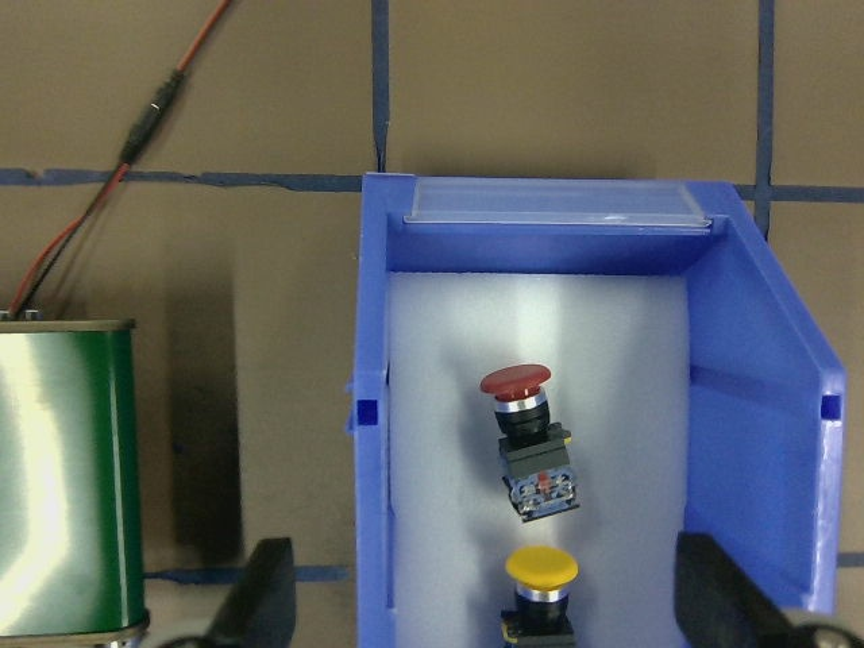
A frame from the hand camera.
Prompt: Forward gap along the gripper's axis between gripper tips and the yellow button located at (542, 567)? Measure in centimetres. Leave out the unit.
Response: 17.6

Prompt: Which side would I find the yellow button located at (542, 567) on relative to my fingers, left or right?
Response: right

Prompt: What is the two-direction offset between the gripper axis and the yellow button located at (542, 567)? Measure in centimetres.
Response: right 4.7, then down 9.6

